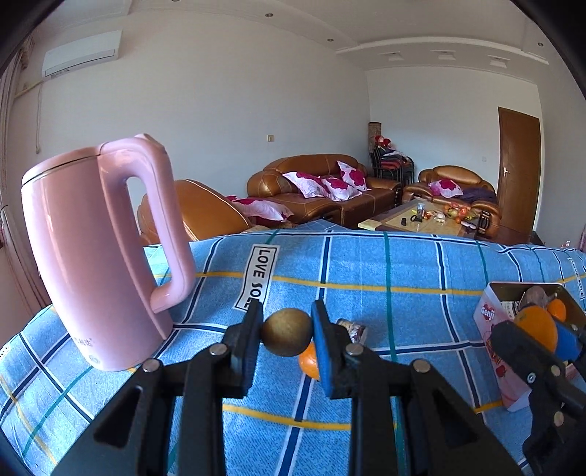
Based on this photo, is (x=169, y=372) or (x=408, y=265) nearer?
(x=169, y=372)

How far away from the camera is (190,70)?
1544mm

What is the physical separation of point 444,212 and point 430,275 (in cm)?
181.1

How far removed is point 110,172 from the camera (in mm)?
135

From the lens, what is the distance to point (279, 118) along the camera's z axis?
2434 mm

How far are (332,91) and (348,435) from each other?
390.6 centimetres

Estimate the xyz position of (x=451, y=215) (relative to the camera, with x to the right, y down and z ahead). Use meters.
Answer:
(1.386, -0.297, 1.497)

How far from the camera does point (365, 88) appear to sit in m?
3.387

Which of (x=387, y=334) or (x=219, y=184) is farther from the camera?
(x=219, y=184)

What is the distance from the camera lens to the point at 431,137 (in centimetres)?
301.7

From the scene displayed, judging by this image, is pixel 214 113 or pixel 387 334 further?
pixel 214 113

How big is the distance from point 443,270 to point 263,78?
9.274 ft

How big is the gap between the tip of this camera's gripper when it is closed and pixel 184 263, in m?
0.108

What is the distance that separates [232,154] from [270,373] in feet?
7.765

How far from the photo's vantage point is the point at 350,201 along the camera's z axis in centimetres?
226.3

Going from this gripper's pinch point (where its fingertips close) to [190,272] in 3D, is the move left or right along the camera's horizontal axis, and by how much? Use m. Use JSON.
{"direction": "left", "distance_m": 0.088}

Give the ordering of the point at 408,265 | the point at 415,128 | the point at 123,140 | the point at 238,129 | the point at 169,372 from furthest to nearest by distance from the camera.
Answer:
the point at 415,128
the point at 238,129
the point at 408,265
the point at 123,140
the point at 169,372

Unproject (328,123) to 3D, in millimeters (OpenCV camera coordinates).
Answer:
(638, -1929, 2995)

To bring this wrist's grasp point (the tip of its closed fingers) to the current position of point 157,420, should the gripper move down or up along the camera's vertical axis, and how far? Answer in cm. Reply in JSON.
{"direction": "down", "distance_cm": 1.7}

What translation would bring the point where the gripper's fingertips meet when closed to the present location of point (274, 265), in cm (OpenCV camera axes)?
(-1.4, -1.6, 14.5)

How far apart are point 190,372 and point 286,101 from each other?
3.056 m

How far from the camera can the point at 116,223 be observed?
0.506 feet

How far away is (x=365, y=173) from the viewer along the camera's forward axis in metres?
3.270

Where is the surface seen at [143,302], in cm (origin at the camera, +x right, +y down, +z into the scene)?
(-14.4, 5.3, 18.9)

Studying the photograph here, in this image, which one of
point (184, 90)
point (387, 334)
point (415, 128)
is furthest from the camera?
point (415, 128)

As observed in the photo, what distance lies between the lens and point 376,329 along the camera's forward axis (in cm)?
21.2

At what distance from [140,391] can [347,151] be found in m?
3.912
